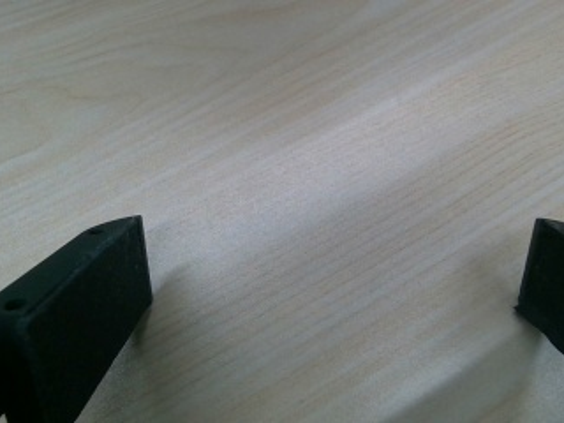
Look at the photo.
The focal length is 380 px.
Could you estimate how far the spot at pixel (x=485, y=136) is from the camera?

4.6 in

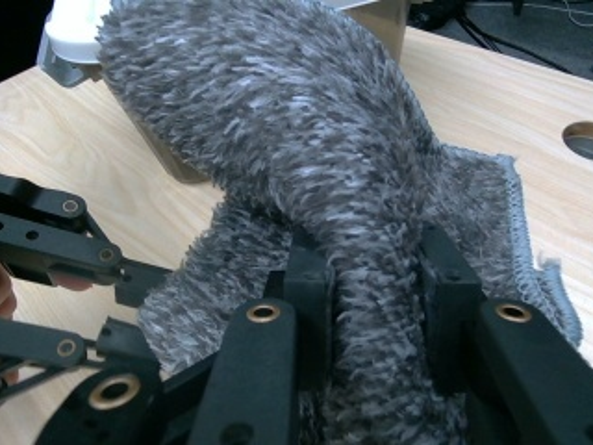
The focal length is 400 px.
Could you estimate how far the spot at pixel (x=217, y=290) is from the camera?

4.2 in

